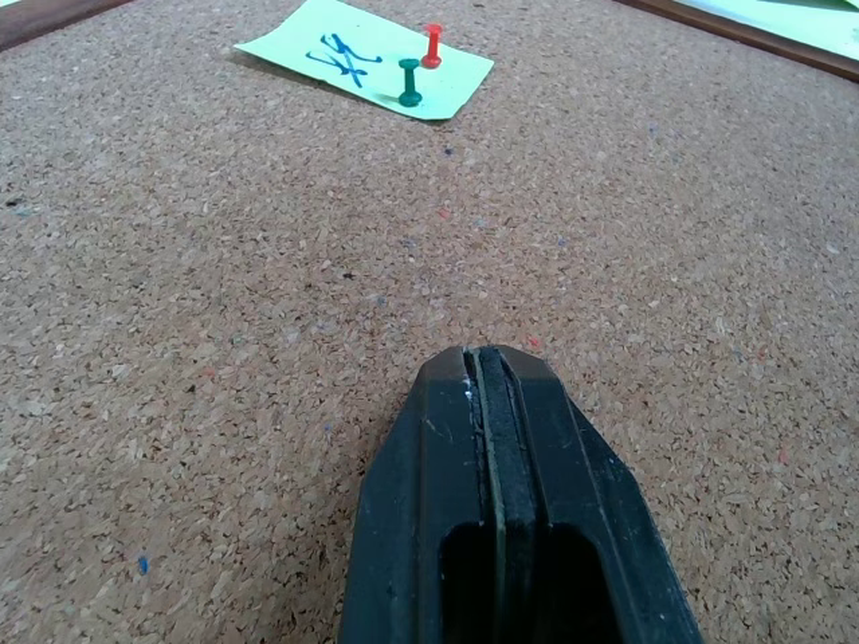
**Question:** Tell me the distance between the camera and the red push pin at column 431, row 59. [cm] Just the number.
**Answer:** 18.6

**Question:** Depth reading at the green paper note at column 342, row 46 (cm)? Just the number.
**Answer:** 18.4

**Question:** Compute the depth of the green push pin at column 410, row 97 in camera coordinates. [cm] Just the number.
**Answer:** 16.6

